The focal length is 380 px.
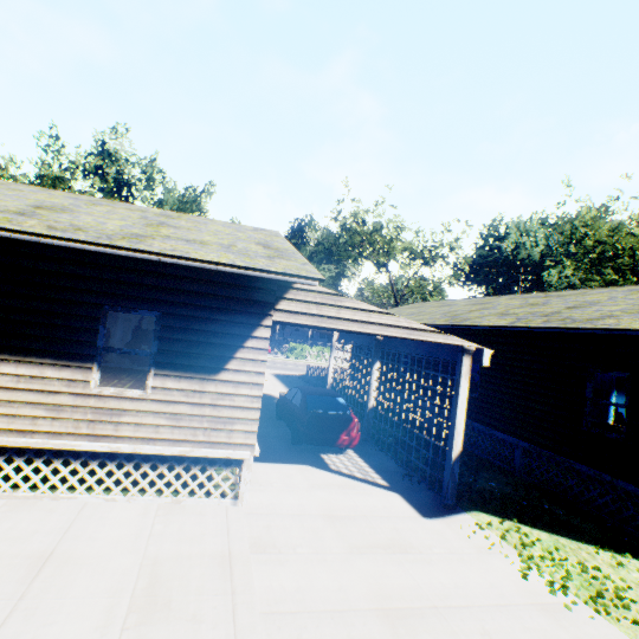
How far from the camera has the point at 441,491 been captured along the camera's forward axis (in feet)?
32.2

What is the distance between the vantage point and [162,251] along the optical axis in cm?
581

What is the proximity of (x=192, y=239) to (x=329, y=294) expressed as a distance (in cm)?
300

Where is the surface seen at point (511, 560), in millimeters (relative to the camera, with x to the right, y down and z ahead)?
(3384, 4275, 7014)

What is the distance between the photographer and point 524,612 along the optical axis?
564 centimetres

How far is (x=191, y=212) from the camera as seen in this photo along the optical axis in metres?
77.8

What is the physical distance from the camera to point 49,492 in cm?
652

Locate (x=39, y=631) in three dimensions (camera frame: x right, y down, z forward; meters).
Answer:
(-3.02, 3.36, 3.94)

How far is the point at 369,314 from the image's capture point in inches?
319

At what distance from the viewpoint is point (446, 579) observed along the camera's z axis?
6.12 metres

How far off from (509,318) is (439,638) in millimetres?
9772

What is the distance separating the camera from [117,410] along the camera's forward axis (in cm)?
674

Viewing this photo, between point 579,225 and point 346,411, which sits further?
point 579,225

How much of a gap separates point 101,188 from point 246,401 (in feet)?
278

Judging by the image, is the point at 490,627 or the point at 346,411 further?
the point at 346,411

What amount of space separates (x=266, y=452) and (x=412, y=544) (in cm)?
492

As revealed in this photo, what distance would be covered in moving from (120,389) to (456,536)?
698 cm

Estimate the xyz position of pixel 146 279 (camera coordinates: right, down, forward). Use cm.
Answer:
(-326, -74, 687)

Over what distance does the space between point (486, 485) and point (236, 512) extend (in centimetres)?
721

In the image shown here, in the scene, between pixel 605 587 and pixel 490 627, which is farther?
pixel 605 587

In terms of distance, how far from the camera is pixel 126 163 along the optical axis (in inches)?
2786

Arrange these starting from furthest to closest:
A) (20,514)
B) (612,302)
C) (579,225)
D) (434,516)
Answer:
(579,225) > (612,302) > (434,516) > (20,514)

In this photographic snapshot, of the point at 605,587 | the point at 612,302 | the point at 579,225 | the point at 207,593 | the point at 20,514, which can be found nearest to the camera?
the point at 207,593
